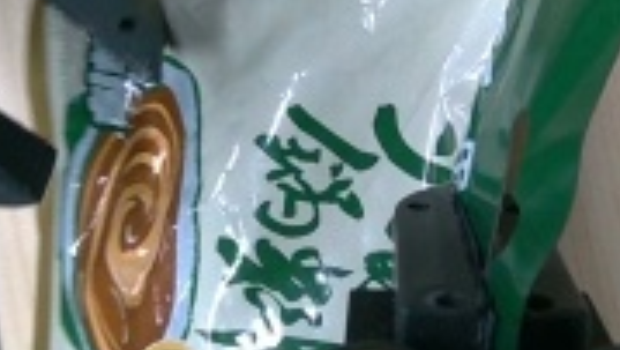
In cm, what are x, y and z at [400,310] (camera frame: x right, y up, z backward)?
(1.0, -1.4, -7.9)

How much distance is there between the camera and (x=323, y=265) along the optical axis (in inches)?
5.91

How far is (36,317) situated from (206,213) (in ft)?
0.21

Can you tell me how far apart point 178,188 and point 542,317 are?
10.4cm

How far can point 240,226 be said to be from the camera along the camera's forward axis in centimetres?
15.9

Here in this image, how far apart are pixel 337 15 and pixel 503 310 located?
0.08 meters

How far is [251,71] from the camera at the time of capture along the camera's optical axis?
162 millimetres

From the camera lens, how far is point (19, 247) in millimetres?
199

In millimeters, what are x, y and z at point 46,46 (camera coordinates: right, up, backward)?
(-65, 32, -196)

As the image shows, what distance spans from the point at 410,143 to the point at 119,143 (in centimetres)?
7.5

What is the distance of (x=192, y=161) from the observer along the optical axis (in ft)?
0.54

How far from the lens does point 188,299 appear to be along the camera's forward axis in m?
0.16

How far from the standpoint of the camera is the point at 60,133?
0.626 feet

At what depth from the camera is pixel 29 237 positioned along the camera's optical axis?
197mm

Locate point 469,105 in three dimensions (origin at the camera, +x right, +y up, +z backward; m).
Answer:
(0.027, 0.012, -0.124)

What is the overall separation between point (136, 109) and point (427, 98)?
2.92 inches

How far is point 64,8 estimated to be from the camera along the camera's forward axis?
14.8 centimetres

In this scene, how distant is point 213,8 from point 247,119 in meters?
0.03
